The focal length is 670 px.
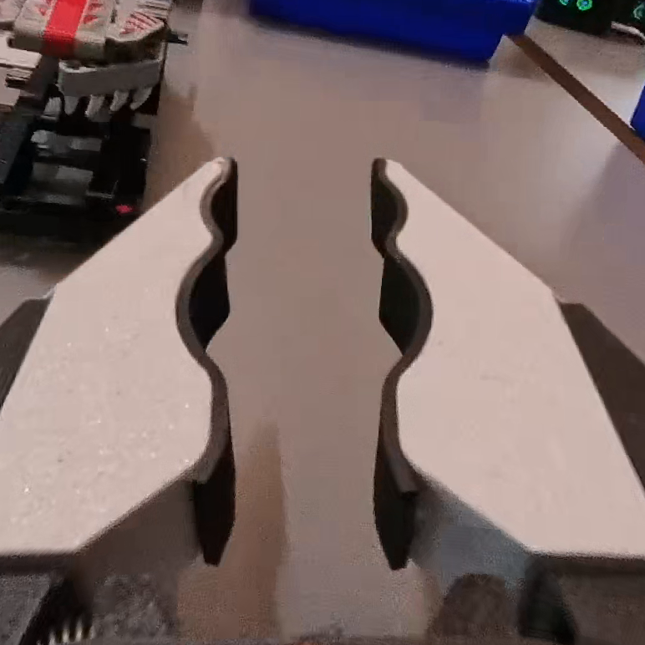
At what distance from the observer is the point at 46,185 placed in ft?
0.73

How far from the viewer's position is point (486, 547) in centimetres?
7.0

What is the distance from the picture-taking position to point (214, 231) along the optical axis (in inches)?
4.13

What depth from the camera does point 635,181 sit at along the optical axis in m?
0.37

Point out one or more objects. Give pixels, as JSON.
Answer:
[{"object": "larger black-framed model", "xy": [58, 83]}]

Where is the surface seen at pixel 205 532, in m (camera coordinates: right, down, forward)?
(-0.014, 0.023, 0.081)

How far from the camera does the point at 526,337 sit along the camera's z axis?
0.09m

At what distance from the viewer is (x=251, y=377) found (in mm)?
190

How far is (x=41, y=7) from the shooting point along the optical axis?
176 mm

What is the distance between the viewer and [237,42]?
15.42 inches
